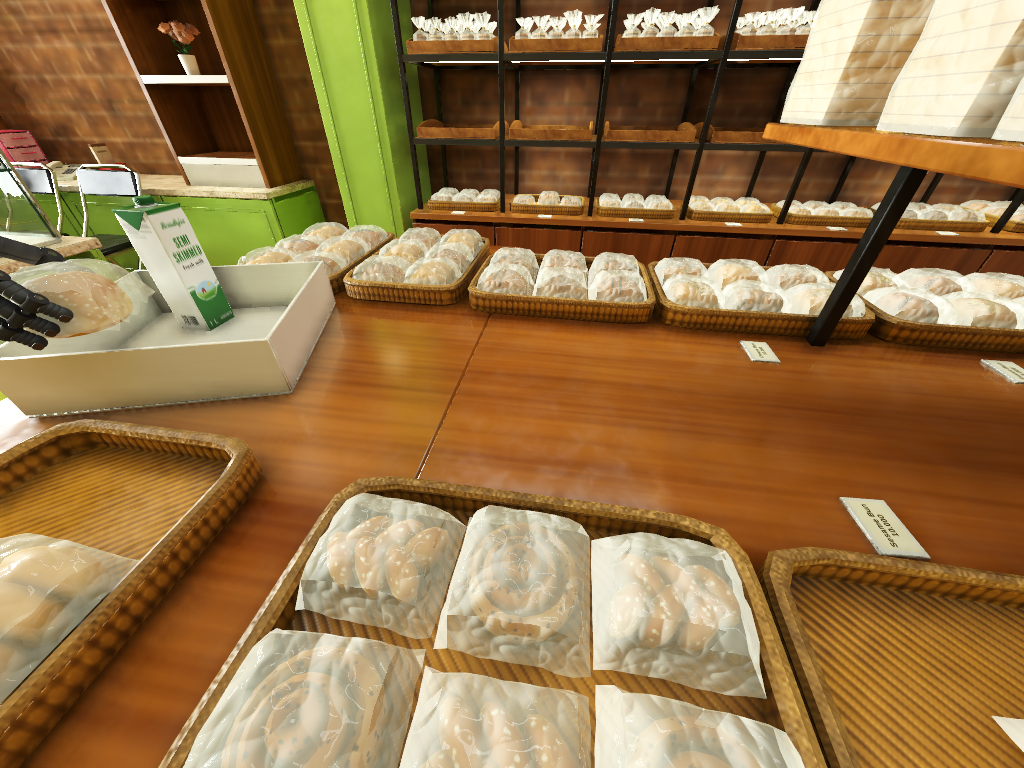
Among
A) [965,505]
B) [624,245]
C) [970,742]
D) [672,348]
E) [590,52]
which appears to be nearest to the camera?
[970,742]

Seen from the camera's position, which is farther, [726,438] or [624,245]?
[624,245]

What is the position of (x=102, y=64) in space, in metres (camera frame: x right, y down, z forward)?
(-2.633, -2.054, 2.392)

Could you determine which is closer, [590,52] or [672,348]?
[672,348]

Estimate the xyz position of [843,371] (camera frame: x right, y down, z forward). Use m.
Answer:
(0.578, -0.022, 0.649)

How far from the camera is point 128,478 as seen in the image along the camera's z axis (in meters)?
0.450

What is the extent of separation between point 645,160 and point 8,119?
14.809ft

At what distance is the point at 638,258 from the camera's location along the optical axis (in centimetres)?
198.8

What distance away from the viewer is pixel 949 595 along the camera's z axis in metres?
0.344

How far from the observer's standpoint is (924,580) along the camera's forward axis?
0.337 meters

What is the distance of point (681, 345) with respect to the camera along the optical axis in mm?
717

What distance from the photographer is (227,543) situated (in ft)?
1.282

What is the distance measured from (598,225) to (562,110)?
0.823 metres

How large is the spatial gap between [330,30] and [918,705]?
259.3cm

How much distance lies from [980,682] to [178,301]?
1155 millimetres

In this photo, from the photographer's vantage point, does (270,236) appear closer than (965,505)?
No

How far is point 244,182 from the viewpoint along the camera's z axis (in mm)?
2340

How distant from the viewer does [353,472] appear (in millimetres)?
467

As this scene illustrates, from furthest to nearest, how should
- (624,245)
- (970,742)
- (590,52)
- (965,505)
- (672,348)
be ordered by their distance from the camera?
(624,245), (590,52), (672,348), (965,505), (970,742)

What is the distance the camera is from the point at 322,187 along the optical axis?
103.68 inches

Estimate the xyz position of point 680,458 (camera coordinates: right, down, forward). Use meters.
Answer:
(0.221, 0.098, 0.487)

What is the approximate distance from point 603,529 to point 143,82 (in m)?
3.317

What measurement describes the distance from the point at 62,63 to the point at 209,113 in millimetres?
993
